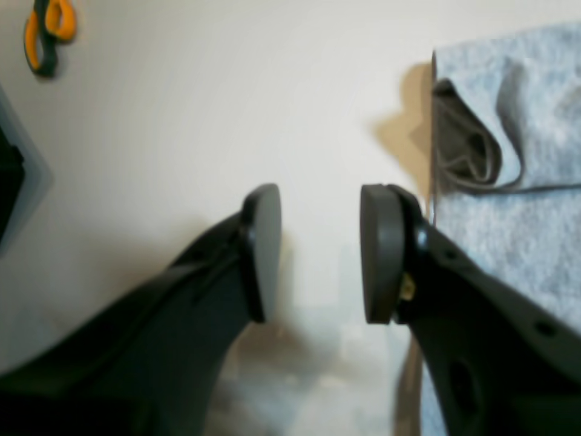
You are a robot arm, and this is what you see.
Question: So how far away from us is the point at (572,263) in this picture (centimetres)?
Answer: I'd say 13 cm.

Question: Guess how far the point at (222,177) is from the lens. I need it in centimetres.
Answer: Roughly 26 cm.

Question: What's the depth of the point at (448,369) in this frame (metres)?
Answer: The camera is 0.08 m from the point at (448,369).

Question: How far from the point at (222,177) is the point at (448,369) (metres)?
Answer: ~0.22 m

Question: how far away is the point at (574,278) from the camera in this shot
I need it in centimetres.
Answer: I'd estimate 13 cm.

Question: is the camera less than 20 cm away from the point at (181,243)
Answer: No.

